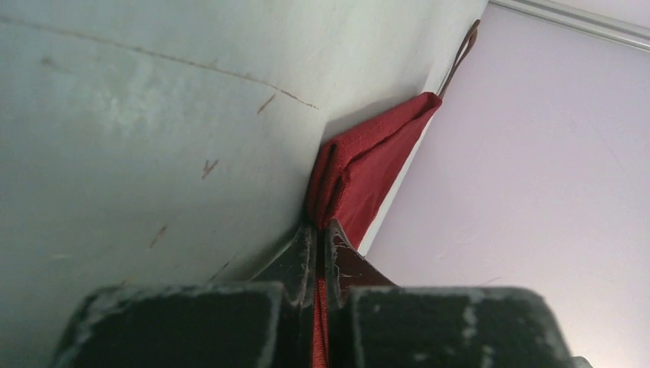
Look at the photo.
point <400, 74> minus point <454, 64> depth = -351 millimetres
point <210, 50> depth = 50 millimetres
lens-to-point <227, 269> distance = 93 millimetres
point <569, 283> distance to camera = 729 millimetres
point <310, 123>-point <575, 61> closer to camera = point <310, 123>
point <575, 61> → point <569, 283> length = 483 millimetres
